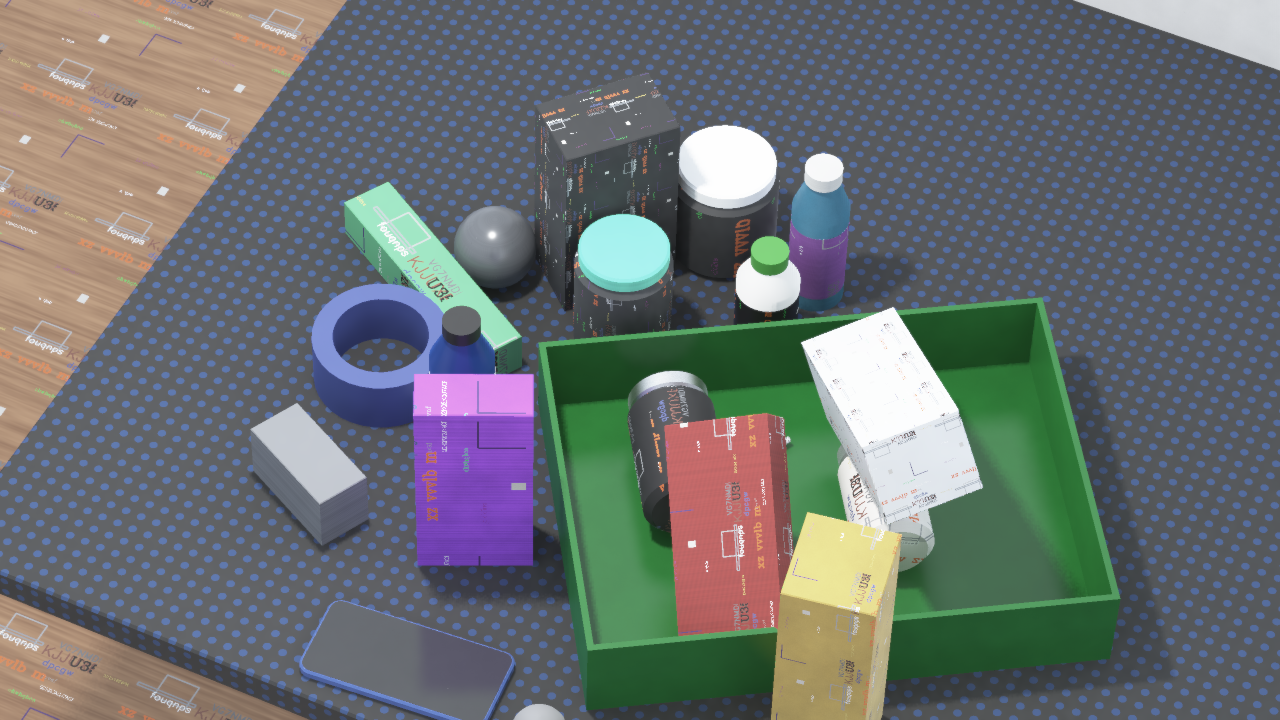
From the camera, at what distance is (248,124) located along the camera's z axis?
454.6 cm

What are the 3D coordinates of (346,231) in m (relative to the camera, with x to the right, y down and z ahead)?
(-0.240, -0.105, 3.540)

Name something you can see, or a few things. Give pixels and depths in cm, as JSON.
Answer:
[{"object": "jar", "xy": [622, 278], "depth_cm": 337.4}, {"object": "box", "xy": [602, 169], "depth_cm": 338.3}]

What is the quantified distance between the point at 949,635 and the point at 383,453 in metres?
0.481

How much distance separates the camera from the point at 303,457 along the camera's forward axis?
130.84 inches

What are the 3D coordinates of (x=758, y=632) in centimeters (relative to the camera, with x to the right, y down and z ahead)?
(8.7, 20.1, 319.7)

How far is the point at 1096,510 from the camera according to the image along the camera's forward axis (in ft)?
10.753

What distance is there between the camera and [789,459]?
3.396 m

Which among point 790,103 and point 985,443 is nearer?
point 985,443

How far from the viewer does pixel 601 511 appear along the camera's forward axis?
11.019ft

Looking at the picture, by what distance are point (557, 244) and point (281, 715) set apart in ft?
2.575

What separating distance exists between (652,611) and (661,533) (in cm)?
7.6

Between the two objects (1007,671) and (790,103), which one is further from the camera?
(790,103)

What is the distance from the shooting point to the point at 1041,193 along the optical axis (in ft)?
11.776

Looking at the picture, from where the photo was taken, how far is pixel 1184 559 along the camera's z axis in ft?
10.971

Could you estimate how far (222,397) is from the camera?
3.429m

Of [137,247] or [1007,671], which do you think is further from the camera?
[137,247]

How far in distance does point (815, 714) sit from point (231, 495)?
1.716 ft
